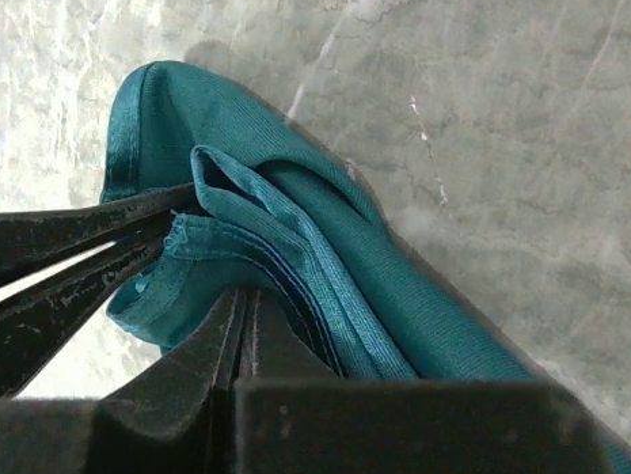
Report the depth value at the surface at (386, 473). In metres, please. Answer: About 0.031 m.
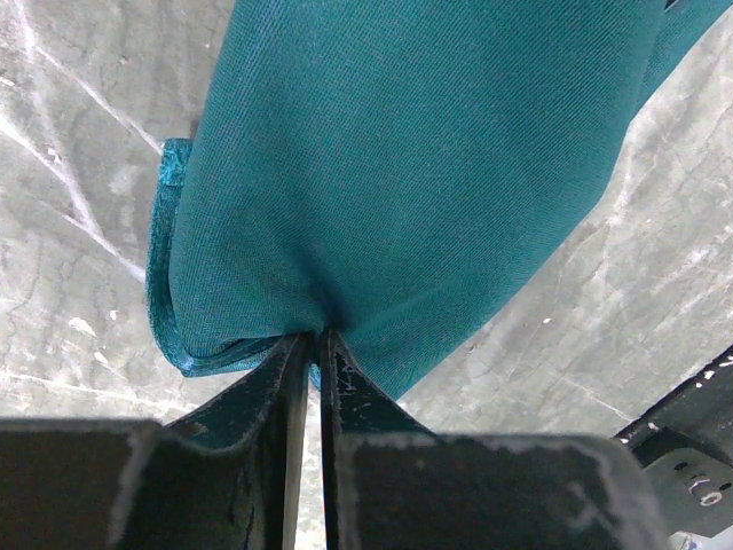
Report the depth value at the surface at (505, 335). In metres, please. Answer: About 0.171 m.
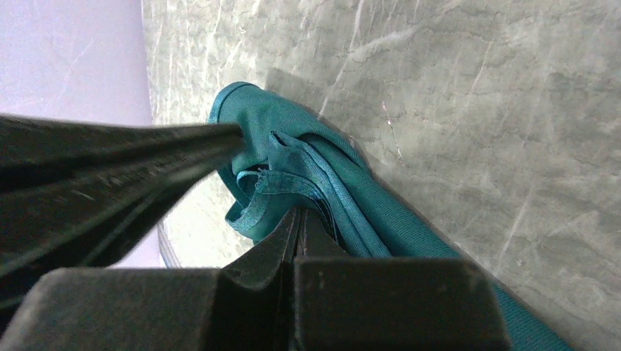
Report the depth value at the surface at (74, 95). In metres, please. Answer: About 0.412 m.
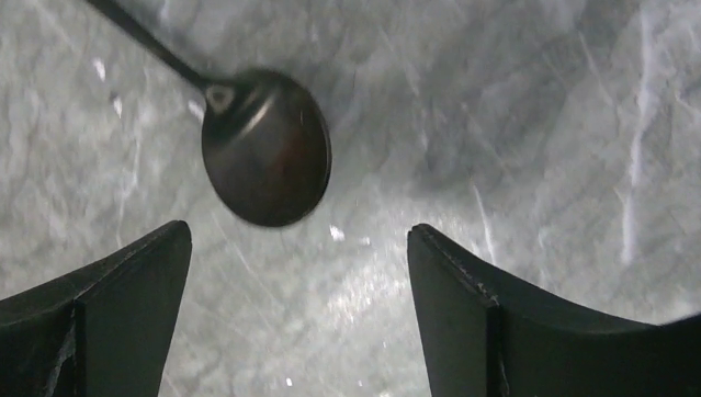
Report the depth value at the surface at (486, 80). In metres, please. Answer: About 0.148 m.
